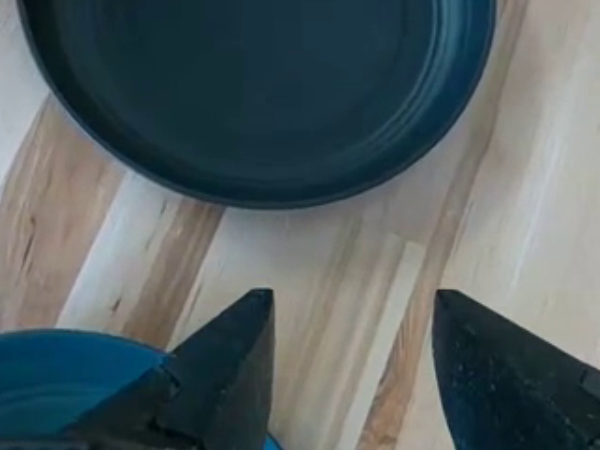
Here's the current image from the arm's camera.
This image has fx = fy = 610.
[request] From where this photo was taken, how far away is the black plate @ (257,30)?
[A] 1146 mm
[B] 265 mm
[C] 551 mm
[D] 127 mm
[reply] B
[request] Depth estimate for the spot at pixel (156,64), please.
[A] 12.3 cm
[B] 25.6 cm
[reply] B
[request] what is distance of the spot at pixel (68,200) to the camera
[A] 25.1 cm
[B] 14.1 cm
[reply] A
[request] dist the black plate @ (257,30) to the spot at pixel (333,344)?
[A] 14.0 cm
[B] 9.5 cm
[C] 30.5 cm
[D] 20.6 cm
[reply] A
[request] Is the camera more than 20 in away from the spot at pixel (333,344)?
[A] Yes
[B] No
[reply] B
